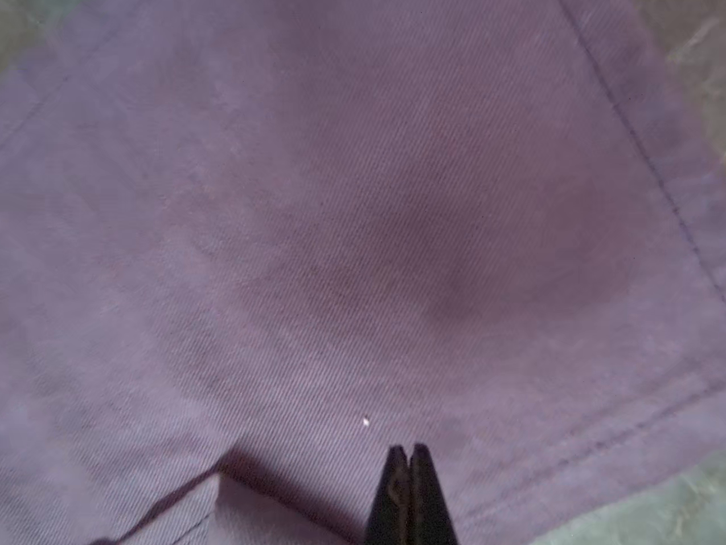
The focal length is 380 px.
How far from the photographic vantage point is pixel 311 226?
0.433 feet

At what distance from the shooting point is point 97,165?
0.482ft

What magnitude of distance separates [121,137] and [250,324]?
7.6cm

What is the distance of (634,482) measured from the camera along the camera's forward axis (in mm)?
120

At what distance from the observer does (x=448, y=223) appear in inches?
4.75

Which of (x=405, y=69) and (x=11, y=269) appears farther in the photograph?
(x=11, y=269)

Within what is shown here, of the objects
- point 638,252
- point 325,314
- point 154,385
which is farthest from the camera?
point 154,385

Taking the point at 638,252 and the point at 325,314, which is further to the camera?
the point at 325,314

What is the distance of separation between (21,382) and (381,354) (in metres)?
0.147

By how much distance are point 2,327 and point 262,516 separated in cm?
12.4

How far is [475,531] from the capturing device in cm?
13.7

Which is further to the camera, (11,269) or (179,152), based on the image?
(11,269)

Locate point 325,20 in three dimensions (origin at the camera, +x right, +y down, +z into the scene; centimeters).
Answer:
(-1.1, -7.4, 11.9)

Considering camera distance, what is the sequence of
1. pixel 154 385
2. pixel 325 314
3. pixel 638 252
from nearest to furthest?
pixel 638 252 < pixel 325 314 < pixel 154 385

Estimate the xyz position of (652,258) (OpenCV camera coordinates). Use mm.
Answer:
(88, -4, 107)

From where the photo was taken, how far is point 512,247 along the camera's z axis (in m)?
0.117

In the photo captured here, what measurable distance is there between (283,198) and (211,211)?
0.087 feet

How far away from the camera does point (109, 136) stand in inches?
5.66

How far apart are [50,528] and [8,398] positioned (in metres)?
0.054

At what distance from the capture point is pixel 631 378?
115 millimetres

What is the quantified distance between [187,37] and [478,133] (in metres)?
0.100

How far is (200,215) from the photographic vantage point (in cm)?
14.0

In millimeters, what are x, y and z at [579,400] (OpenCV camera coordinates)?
(71, 39, 120)
